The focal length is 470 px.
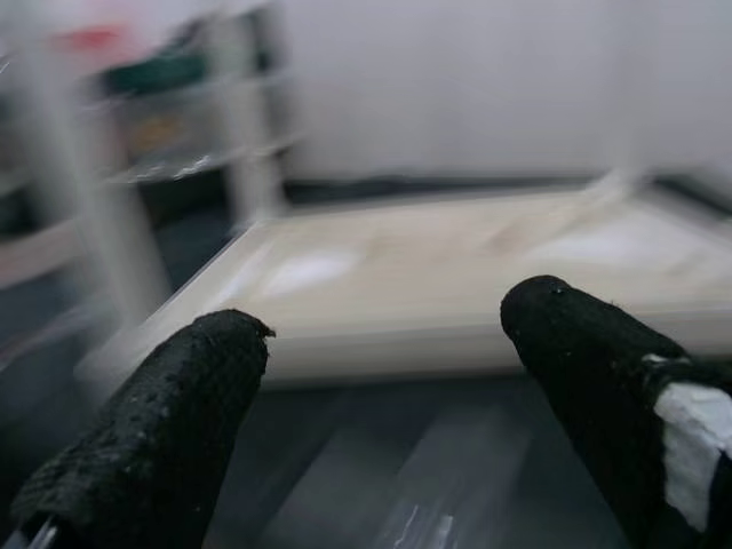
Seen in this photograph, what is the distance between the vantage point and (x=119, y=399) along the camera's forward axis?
0.064 metres

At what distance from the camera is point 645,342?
68mm

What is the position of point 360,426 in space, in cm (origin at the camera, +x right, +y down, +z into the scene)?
(-0.5, 9.4, 28.4)

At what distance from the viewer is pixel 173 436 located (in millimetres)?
63

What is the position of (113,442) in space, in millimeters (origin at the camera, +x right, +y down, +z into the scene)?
(-31, 21, 57)

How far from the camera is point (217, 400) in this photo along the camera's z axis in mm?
77

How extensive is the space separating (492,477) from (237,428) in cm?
18.9

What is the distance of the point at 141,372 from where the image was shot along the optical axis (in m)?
0.070

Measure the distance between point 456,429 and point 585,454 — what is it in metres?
0.202

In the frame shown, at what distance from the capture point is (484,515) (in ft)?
0.709

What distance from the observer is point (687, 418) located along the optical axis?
0.186ft

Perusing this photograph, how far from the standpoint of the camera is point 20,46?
251mm

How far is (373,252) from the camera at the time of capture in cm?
48.1

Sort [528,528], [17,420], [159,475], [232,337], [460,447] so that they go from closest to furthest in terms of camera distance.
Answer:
[159,475] < [232,337] < [528,528] < [460,447] < [17,420]

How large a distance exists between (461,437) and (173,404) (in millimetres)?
228

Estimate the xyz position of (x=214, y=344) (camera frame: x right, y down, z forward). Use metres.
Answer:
(-0.027, 0.013, 0.081)

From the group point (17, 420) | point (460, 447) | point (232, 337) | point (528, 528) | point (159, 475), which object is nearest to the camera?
point (159, 475)

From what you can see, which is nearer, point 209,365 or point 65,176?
point 209,365

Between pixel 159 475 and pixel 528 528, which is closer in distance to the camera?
pixel 159 475

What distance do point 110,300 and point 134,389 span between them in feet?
0.924

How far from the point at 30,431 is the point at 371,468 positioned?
0.805ft

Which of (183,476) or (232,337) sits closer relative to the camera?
(183,476)

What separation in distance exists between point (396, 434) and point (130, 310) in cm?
20.4
